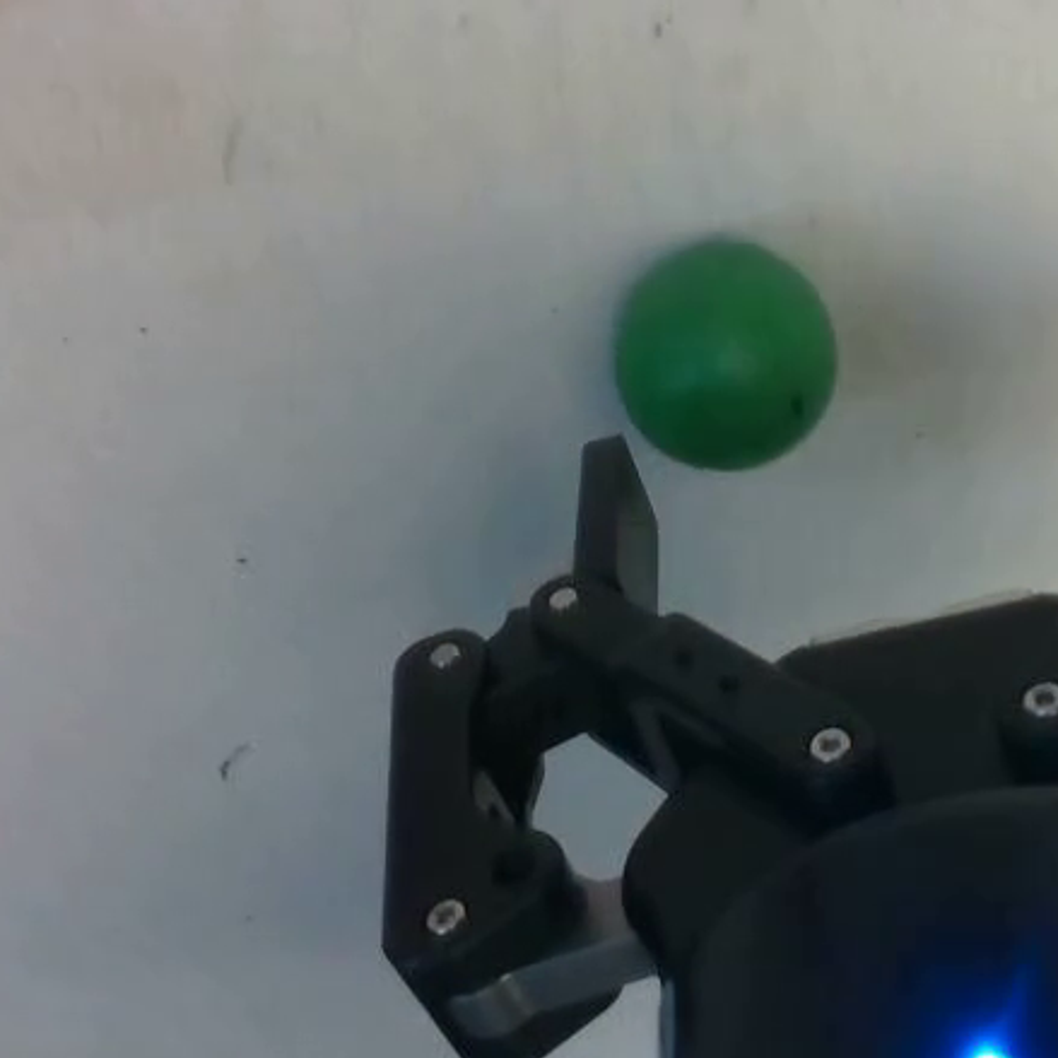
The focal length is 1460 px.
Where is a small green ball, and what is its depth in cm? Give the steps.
Location: (724, 353)
Opposite edges: (692, 242), (756, 467)
Size in the image = √((756 - 692)² + (467 - 242)²) = 234 px
Real size ≈ 4.4 cm
Depth = focal length · real size / size in the image = 1460 · 4.4 / 234 = 27.5 cm
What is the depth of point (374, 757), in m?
0.386
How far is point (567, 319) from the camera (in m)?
0.297
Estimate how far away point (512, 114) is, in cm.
26.8
